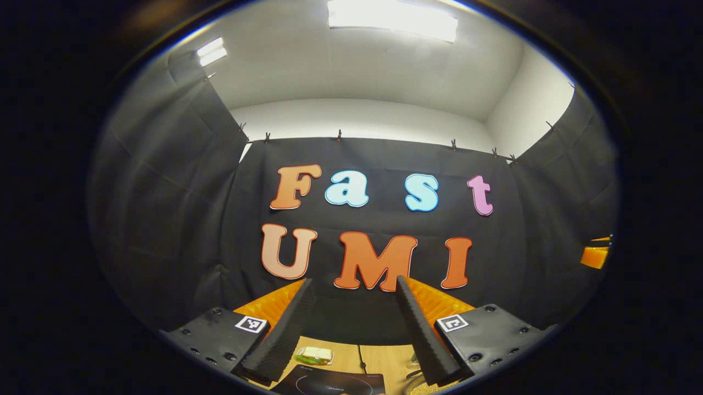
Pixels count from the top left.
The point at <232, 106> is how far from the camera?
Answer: 181.1 cm
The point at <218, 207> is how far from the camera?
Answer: 74.3 cm
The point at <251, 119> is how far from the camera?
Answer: 173.3 cm
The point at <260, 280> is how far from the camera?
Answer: 68.4 cm
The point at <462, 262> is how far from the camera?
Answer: 63.0 cm
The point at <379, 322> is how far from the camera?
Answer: 56.6 cm
